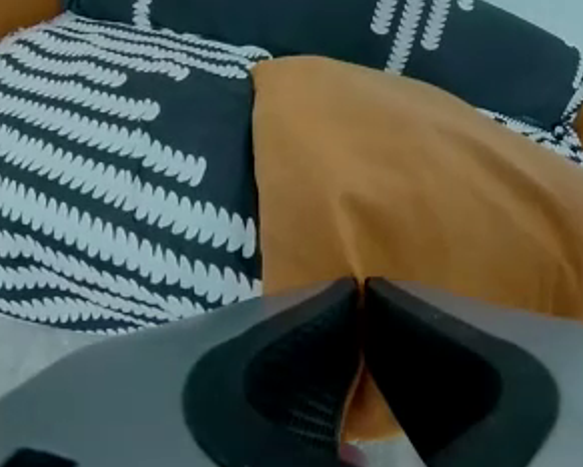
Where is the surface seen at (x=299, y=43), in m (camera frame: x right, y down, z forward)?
(0.004, -0.450, 0.632)

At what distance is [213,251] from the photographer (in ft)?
1.187

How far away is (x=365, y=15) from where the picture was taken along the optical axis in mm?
566

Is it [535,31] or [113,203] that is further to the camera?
[535,31]

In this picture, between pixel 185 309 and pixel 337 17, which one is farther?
pixel 337 17

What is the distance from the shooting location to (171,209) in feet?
1.203

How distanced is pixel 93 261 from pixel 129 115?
0.214m

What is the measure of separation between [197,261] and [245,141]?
0.590 ft

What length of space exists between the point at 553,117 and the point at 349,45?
2.287ft

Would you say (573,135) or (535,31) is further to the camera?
(573,135)

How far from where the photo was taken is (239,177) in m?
0.394

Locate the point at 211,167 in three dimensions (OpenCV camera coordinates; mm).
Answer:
(-107, -83, 398)

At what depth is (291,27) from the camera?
0.610 m

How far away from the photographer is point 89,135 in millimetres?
392

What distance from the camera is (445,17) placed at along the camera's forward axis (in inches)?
21.25

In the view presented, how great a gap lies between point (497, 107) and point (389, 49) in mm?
370

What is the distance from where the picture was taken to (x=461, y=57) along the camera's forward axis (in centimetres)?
59.6

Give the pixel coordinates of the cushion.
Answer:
(437, 195)
